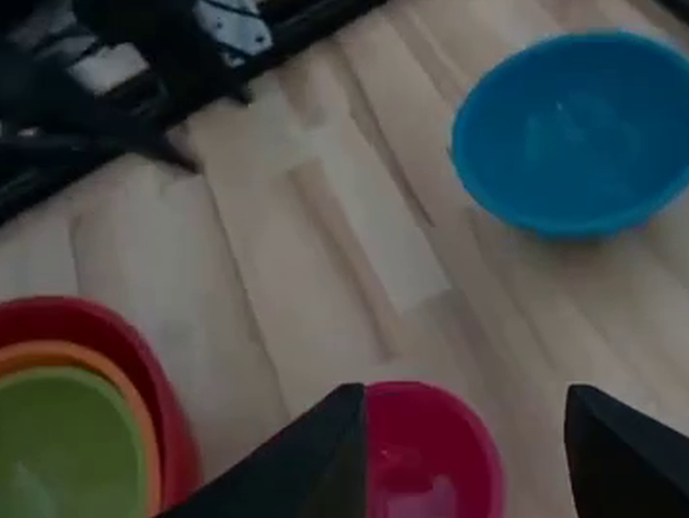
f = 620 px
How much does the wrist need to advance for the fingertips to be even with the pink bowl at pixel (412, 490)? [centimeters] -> 20.2
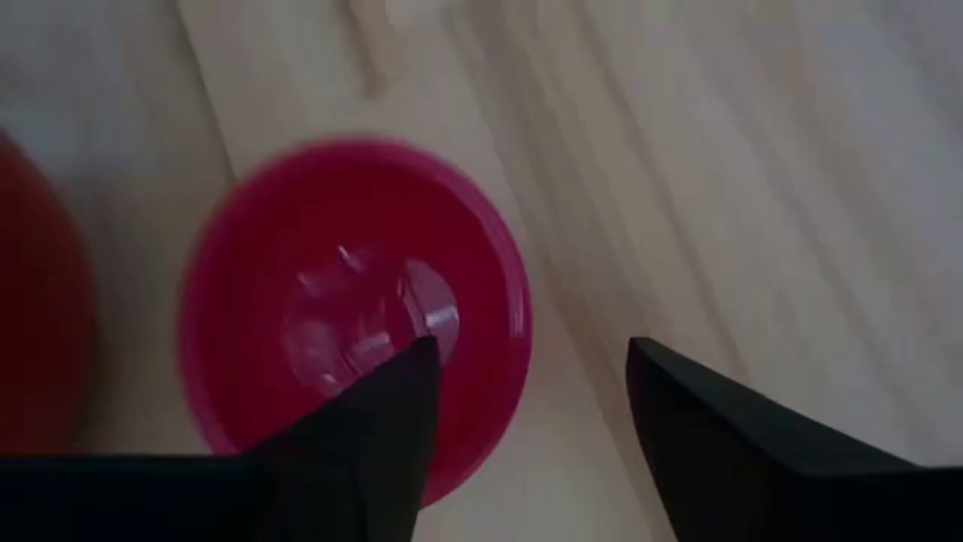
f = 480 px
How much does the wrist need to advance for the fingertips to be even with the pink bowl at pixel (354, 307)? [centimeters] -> 7.6
